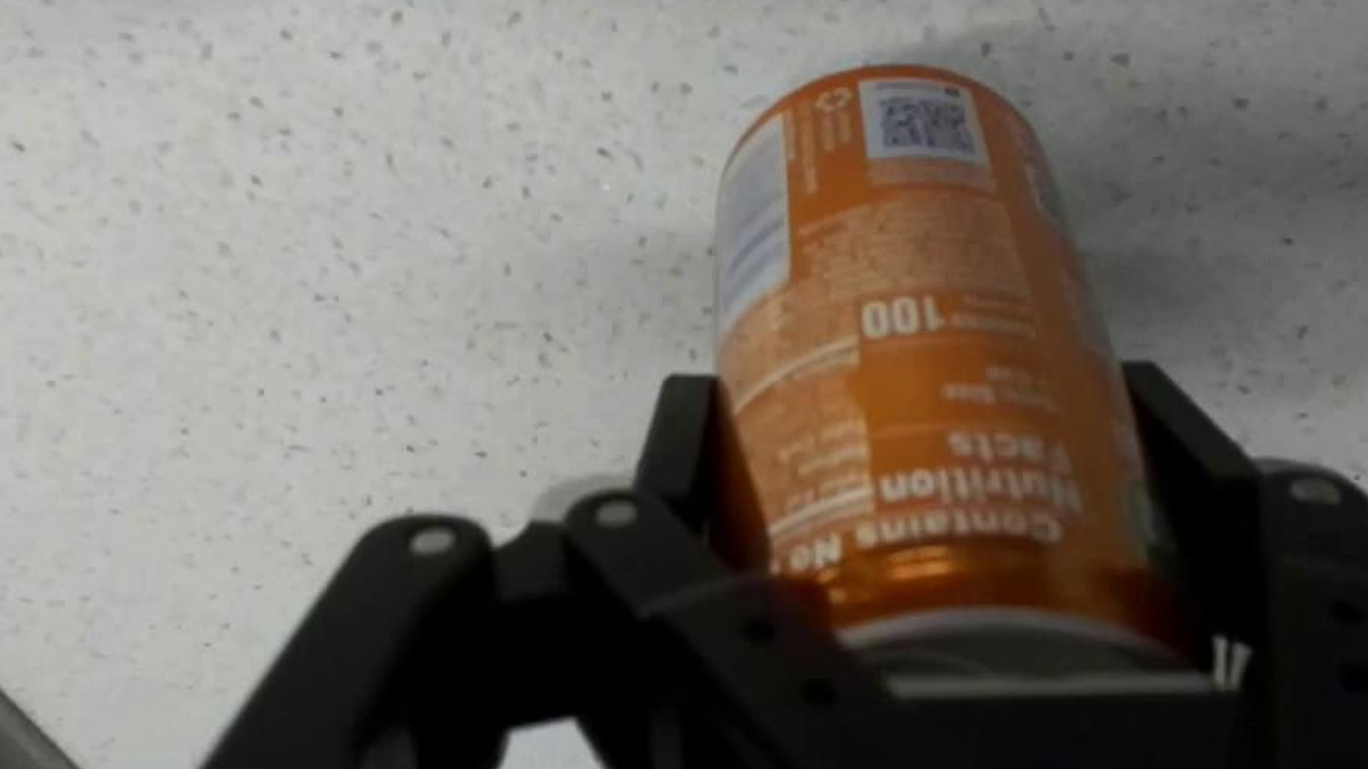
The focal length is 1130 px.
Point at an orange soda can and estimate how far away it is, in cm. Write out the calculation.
Location: (913, 336)
Edge pixels: (722, 409), (1105, 337)
Span in the image = √((1105 − 722)² + (409 − 337)²) = 390 px
Physical span ≈ 5.2 cm
Distance = focal length × physical span / span in the image = 1130 × 5.2 / 390 = 15.1 cm
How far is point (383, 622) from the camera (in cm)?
10.3
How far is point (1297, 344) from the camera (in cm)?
24.4
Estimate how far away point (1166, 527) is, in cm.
13.6
